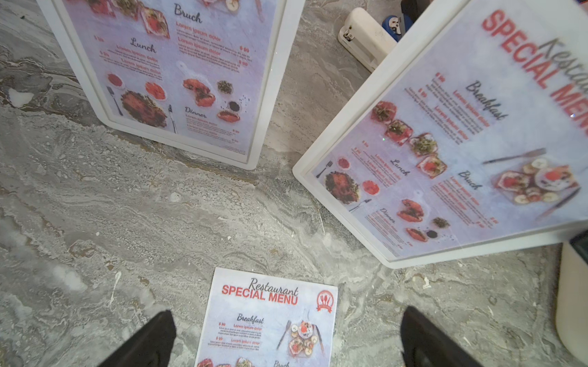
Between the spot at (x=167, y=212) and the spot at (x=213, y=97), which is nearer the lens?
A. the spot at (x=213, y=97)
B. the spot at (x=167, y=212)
A
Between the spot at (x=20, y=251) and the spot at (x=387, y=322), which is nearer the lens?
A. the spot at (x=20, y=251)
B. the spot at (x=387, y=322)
A
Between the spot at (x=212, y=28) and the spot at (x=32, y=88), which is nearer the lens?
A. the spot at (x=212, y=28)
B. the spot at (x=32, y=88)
A
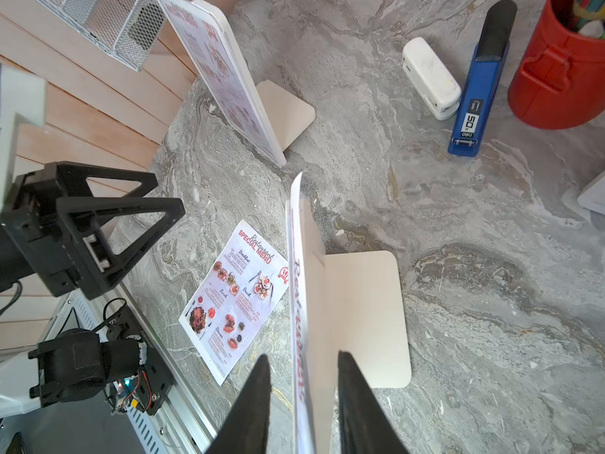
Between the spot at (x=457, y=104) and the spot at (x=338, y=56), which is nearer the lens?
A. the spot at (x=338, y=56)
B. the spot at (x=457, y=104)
B
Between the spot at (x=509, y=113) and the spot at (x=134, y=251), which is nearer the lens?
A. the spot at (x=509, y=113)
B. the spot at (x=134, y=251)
B
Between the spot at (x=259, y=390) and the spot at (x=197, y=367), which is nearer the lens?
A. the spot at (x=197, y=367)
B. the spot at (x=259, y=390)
B
